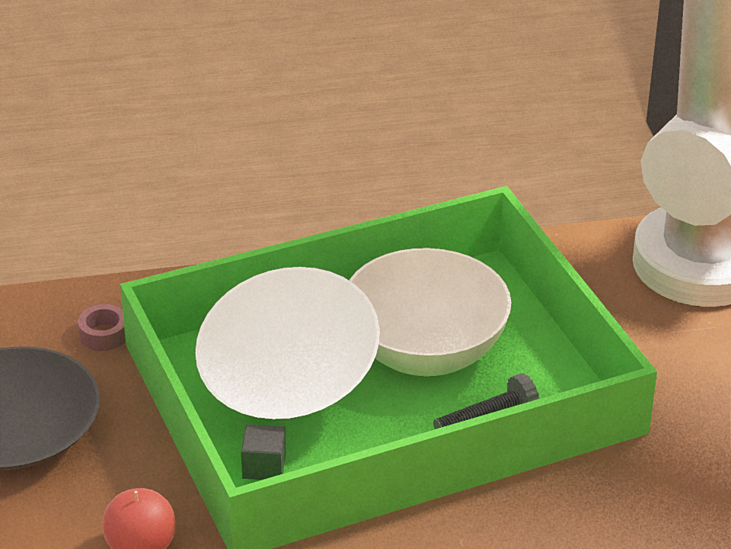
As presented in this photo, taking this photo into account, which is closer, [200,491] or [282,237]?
[200,491]

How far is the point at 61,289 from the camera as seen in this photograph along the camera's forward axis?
75.32 inches

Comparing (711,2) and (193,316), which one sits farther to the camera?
(193,316)

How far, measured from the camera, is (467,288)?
1861mm

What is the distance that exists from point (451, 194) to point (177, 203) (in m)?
0.492

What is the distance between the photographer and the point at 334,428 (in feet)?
5.758

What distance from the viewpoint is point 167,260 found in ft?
10.947

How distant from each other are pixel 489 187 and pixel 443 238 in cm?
159.8

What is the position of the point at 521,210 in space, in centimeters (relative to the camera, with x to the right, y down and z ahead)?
(15.3, -6.2, 189.1)

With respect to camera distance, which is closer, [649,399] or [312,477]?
[312,477]

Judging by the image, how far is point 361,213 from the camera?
3.442 meters

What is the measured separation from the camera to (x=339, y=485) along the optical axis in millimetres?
1631

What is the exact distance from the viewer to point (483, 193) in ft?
6.278

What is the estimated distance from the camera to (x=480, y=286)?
6.074ft

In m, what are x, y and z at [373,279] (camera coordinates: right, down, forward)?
(0.008, 0.005, 1.853)

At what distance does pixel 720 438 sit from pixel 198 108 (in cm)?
210.4

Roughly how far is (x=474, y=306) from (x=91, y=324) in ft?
1.206
